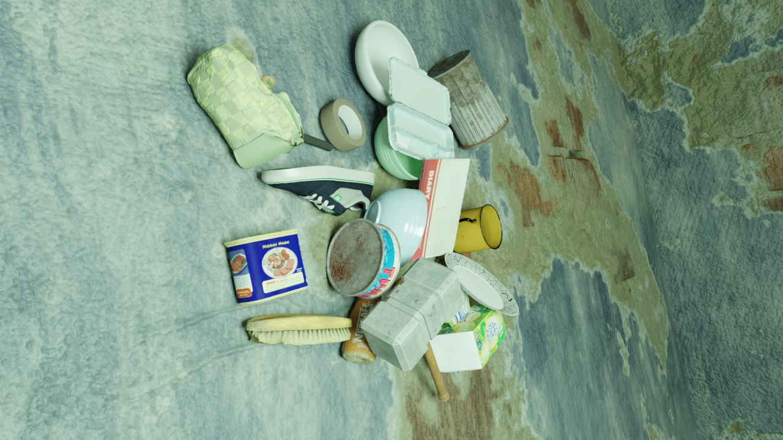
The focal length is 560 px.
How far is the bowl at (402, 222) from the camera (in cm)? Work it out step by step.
Edges: (373, 200), (414, 255)
Actual size ~ 12.2 cm
Size in the image = sqrt((414 - 373)**2 + (255 - 200)**2) = 69 px
Distance from the camera = focal length * actual size / size in the image = 560 * 12.2 / 69 = 99.0 cm
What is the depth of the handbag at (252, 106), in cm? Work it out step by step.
Edges: (209, 49), (279, 155)
Actual size ~ 18.7 cm
Size in the image = sqrt((279 - 209)**2 + (155 - 49)**2) = 127 px
Distance from the camera = focal length * actual size / size in the image = 560 * 18.7 / 127 = 82.5 cm
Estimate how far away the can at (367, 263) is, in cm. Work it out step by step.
Edges: (363, 218), (363, 298)
Actual size ~ 13.4 cm
Size in the image = 298 - 218 = 80 px
Distance from the camera = focal length * actual size / size in the image = 560 * 13.4 / 80 = 93.8 cm
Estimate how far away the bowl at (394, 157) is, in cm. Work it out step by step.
Edges: (376, 127), (418, 179)
Actual size ~ 13.4 cm
Size in the image = sqrt((418 - 376)**2 + (179 - 127)**2) = 67 px
Distance from the camera = focal length * actual size / size in the image = 560 * 13.4 / 67 = 112.0 cm
